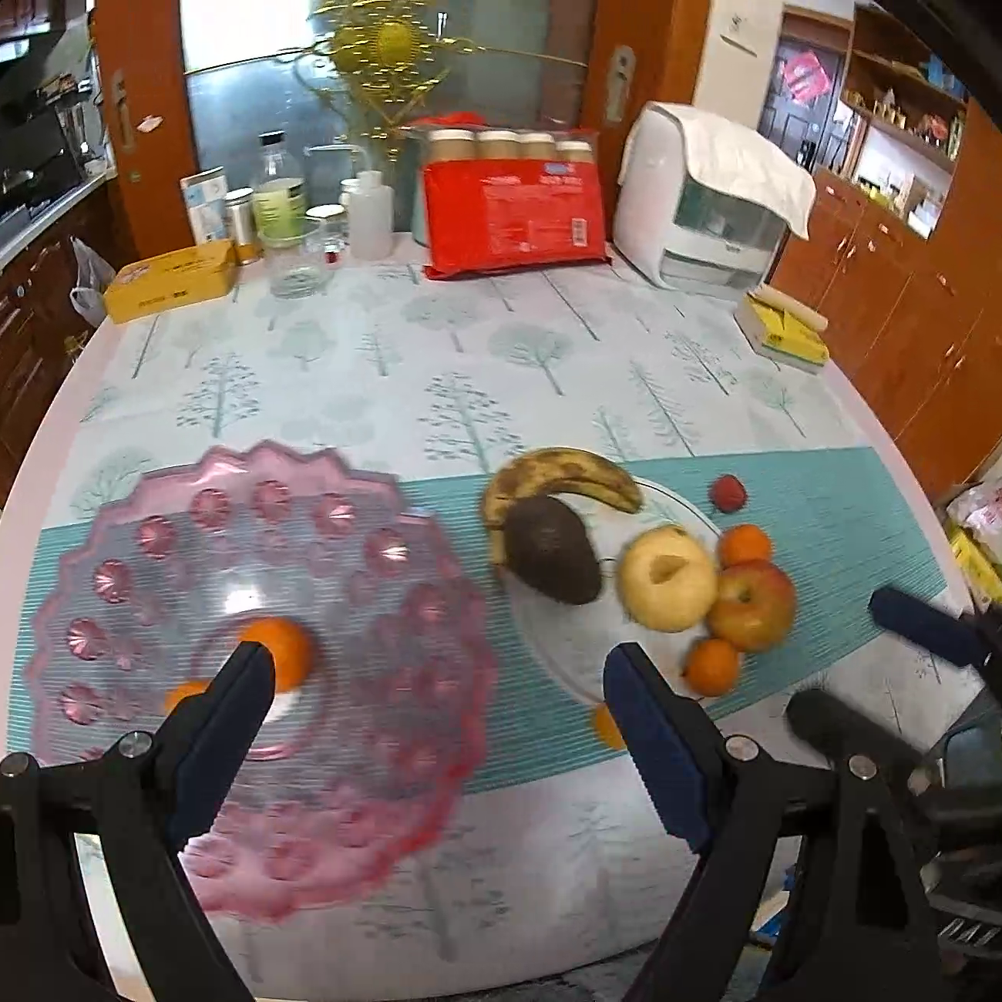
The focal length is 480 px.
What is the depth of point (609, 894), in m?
0.206
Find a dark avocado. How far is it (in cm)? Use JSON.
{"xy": [549, 551], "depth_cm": 28.8}
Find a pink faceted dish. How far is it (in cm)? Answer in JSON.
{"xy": [357, 767], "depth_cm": 23.3}
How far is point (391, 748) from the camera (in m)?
0.231
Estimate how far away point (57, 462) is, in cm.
37.0
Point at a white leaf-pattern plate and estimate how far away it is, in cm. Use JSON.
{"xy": [571, 641], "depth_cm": 30.2}
